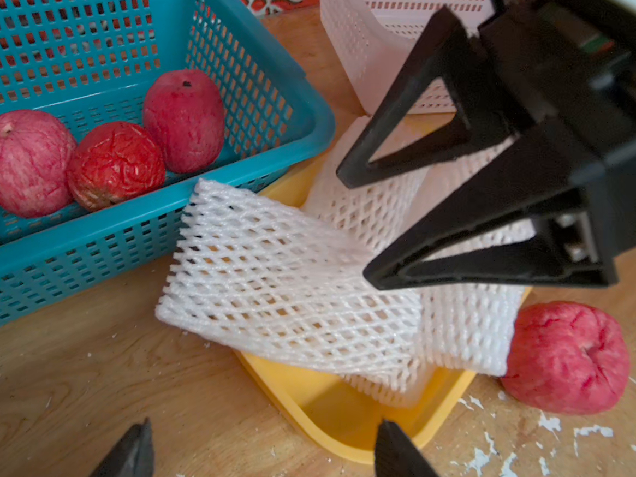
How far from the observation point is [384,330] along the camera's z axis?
8.15 inches

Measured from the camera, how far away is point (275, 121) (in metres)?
0.283

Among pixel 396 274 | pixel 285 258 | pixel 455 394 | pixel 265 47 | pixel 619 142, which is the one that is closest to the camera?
pixel 619 142

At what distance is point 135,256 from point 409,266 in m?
0.182

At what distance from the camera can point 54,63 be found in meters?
0.304

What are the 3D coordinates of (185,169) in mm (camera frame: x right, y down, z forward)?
(-117, -57, 306)

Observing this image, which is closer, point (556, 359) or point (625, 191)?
point (625, 191)

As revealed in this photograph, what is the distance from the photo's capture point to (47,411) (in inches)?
8.07

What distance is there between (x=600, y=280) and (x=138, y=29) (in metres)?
0.391

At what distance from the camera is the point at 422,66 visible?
163 mm

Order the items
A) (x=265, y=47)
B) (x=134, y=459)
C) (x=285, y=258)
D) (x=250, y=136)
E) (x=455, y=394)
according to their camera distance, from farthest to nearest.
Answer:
(x=250, y=136), (x=265, y=47), (x=455, y=394), (x=285, y=258), (x=134, y=459)

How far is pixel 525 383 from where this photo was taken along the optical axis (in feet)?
0.863

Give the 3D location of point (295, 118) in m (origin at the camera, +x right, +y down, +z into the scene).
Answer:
(-0.018, -0.082, 0.267)

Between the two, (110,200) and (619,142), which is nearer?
(619,142)

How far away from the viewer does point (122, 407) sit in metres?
0.218

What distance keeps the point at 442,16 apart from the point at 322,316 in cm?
14.0

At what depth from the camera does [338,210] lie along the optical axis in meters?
0.241

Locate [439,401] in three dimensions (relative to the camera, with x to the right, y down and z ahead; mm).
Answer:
(65, 84, 216)

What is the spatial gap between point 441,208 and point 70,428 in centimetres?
23.5

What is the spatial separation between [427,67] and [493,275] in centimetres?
8.5

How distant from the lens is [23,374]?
210 millimetres

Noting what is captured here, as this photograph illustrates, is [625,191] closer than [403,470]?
No

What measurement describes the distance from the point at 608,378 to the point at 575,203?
0.183 meters
